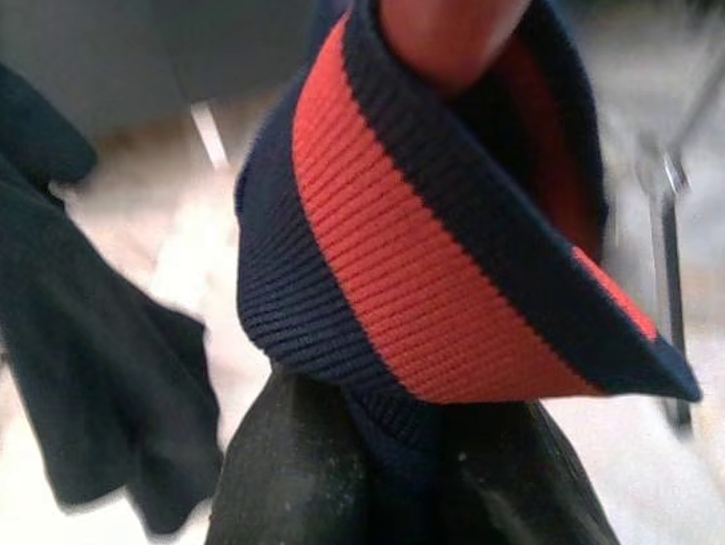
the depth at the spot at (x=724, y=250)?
91.3 cm
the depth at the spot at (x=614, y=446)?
75.2 cm
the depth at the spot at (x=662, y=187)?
70.6 cm
